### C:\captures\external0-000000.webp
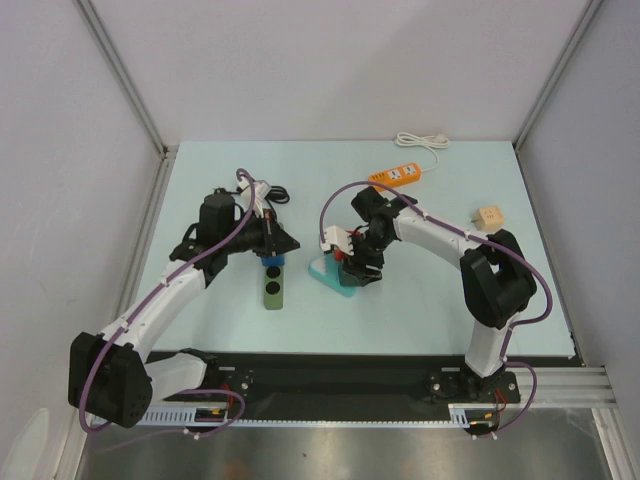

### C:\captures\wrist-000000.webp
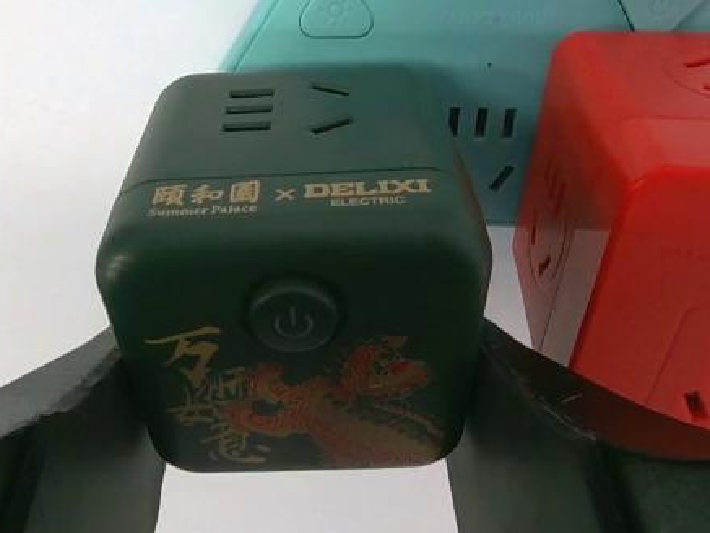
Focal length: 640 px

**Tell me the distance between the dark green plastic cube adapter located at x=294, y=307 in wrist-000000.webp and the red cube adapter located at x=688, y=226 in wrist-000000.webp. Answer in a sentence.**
It comes to 5.6cm.

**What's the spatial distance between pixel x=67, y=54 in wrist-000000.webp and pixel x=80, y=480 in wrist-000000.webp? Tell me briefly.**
14.6cm

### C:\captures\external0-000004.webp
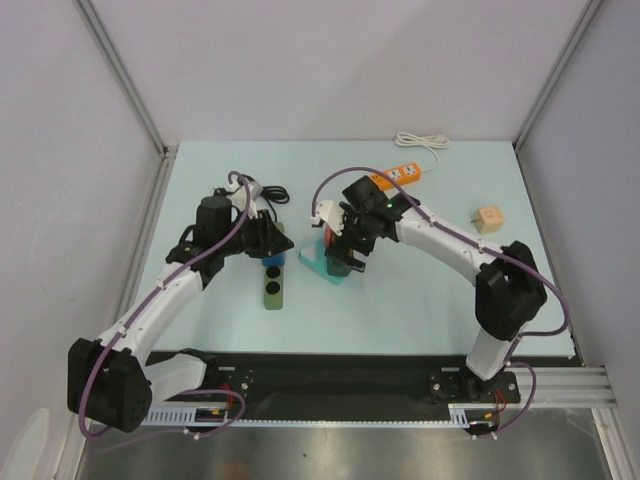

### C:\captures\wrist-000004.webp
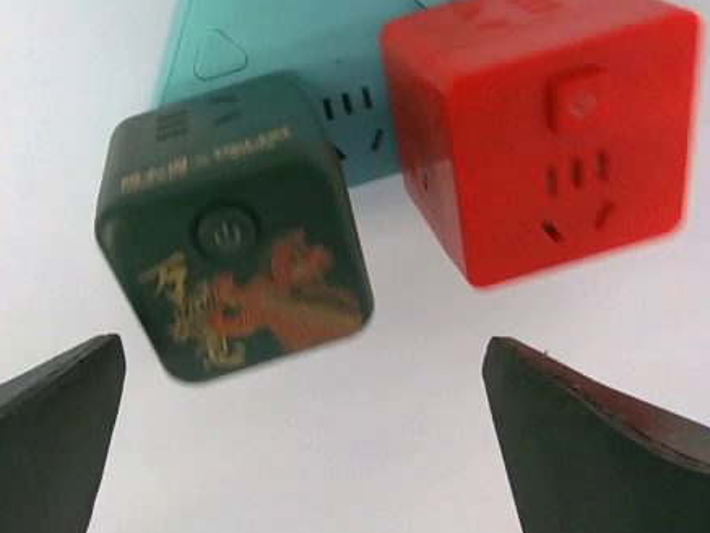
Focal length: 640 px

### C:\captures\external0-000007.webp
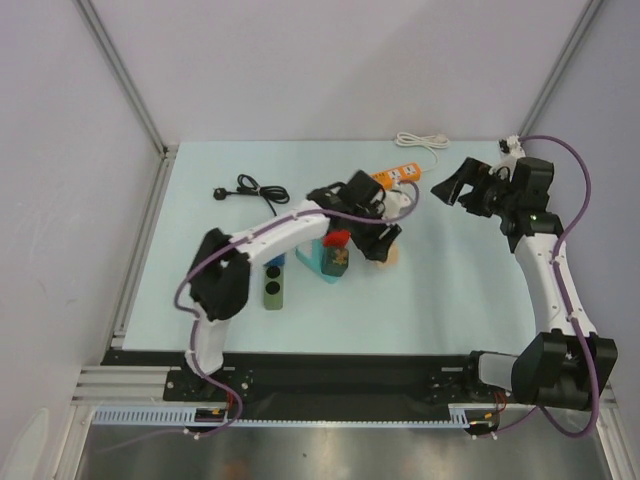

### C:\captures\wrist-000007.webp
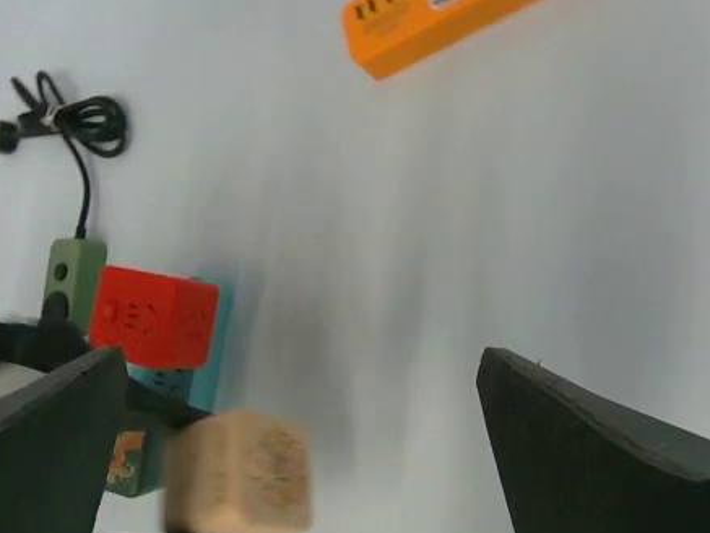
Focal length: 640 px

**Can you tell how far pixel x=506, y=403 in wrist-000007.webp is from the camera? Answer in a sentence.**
Pixel x=506, y=403 in wrist-000007.webp sits about 13.1cm away.

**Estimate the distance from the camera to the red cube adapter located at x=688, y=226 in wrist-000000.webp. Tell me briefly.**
Close to 9.2cm.

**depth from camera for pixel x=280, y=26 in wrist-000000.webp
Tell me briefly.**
Roughly 13.9cm.

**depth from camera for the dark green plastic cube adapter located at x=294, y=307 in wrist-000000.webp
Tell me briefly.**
8.9cm or so.

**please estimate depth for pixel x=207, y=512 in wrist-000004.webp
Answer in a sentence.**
Pixel x=207, y=512 in wrist-000004.webp sits about 28.9cm away.

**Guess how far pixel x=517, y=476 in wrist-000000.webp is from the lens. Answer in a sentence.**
The depth is 8.5cm.

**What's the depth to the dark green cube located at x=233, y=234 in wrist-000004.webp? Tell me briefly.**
15.0cm from the camera.

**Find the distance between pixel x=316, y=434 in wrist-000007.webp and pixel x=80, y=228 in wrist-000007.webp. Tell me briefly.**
Approximately 28.8cm.

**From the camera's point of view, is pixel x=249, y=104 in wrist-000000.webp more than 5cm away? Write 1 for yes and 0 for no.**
1

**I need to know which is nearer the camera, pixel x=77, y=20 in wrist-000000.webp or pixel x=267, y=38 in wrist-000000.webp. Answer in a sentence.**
The nearer one is pixel x=267, y=38 in wrist-000000.webp.

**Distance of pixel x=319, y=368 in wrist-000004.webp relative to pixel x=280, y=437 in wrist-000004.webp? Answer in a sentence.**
I get 3.9cm.

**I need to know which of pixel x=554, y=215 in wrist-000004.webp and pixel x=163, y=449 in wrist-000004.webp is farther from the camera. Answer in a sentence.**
Pixel x=163, y=449 in wrist-000004.webp sits farther back.

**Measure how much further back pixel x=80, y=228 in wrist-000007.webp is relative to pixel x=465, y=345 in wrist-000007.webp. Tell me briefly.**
Close to 17.9cm.

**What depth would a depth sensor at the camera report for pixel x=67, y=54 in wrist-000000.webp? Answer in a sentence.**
The depth is 18.1cm.

